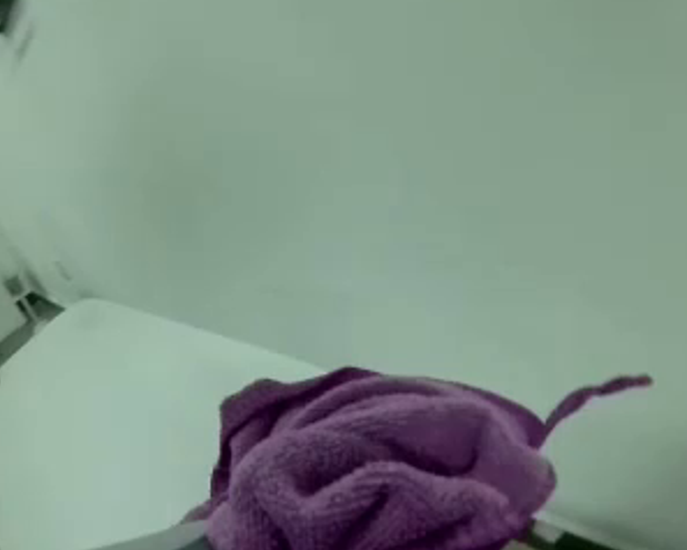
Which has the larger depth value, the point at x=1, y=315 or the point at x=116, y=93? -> point at x=1, y=315
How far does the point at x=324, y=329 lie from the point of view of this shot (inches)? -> 19.8
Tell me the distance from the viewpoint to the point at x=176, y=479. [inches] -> 6.3
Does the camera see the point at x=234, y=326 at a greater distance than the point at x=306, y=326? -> Yes
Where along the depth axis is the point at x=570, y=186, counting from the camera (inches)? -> 10.3
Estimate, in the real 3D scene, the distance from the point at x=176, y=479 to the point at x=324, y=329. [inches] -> 13.8
